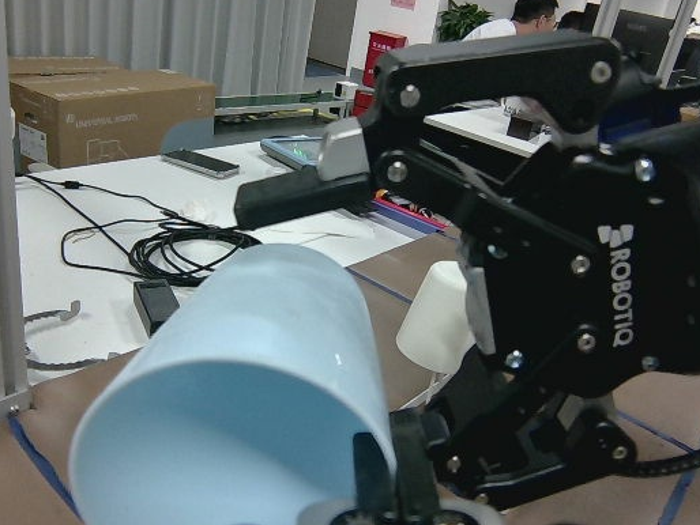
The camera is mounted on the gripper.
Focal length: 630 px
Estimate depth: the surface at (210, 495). About 16.4 centimetres
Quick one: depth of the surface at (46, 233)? About 100.1 centimetres
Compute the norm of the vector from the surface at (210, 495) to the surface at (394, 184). About 9.3 centimetres
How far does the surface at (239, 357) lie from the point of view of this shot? About 13.0 centimetres
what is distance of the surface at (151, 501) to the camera About 15.5 centimetres
